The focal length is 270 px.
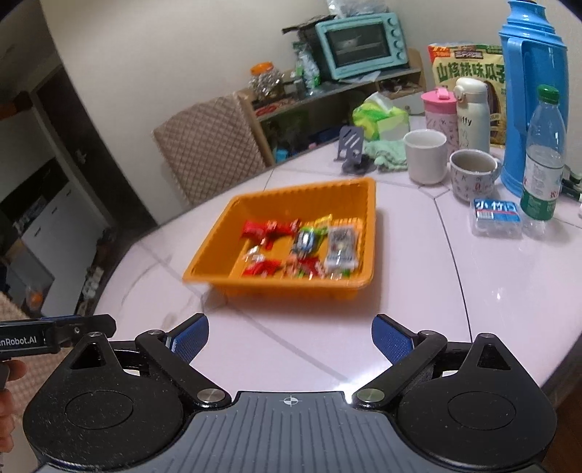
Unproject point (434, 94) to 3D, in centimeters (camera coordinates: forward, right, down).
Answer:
(44.8, 30.3, -33.3)

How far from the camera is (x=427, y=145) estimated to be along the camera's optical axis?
1.488ft

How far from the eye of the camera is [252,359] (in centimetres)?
33.7

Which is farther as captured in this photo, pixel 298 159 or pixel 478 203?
pixel 298 159

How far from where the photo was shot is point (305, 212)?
485 mm

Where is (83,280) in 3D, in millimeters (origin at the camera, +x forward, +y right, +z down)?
(2062, -2011, 280)

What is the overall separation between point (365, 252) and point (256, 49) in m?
1.330

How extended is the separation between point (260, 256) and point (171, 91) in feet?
3.953

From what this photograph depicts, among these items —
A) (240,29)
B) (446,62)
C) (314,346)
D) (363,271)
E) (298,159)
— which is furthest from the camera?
(240,29)

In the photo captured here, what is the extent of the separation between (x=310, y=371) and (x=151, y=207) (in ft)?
4.986

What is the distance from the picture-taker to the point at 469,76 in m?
0.410

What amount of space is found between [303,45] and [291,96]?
0.317 m

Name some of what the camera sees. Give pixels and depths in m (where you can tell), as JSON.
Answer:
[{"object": "tissue pack", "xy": [494, 218], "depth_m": 0.316}, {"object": "white flask", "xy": [471, 112], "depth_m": 0.362}, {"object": "pink cup", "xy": [438, 108], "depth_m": 0.427}, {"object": "water bottle", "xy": [543, 156]}, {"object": "blue thermos", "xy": [533, 91]}]

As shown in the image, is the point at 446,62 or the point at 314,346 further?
the point at 446,62

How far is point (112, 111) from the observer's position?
1070 millimetres

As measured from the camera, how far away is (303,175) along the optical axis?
63.8cm

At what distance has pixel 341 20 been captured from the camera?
88.1 centimetres

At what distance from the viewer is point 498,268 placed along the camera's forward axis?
29.7cm
